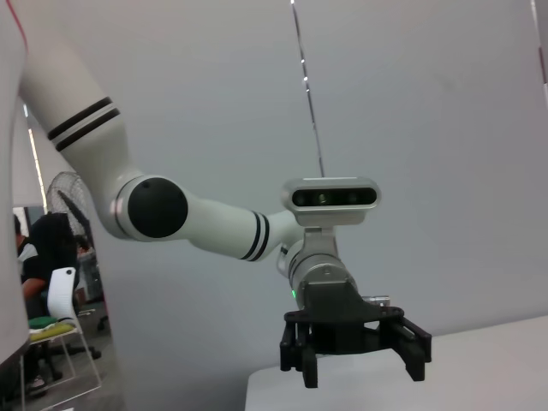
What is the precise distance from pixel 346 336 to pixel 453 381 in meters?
0.335

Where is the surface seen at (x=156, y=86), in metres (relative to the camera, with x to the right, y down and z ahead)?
(-0.203, -0.199, 0.857)

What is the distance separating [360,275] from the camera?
898 mm

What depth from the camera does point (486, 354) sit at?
0.790m

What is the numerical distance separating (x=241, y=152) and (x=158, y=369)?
39.4cm

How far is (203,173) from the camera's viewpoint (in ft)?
2.861

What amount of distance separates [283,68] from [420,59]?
235 mm

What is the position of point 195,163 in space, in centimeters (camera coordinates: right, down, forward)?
(-14.1, -7.3, 86.9)

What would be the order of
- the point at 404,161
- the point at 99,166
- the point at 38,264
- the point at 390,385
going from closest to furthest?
the point at 99,166 → the point at 390,385 → the point at 404,161 → the point at 38,264

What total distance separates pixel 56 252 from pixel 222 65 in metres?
2.263

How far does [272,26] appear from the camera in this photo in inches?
34.05

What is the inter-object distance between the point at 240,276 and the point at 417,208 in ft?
1.076

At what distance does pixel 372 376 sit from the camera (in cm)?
77.8

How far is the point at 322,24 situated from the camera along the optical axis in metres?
0.872

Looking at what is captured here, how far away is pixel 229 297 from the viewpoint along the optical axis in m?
0.892

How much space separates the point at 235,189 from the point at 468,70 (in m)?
0.449

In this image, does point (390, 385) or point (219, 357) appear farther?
point (219, 357)

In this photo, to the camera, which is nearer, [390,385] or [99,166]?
[99,166]

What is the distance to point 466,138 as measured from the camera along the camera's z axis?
0.901 meters

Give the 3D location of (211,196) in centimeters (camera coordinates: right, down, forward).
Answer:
(-11.5, -1.7, 87.7)

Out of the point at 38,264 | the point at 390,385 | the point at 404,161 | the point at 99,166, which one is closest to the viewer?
the point at 99,166

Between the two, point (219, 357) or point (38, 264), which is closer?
point (219, 357)

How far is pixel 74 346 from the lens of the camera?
10.859 ft
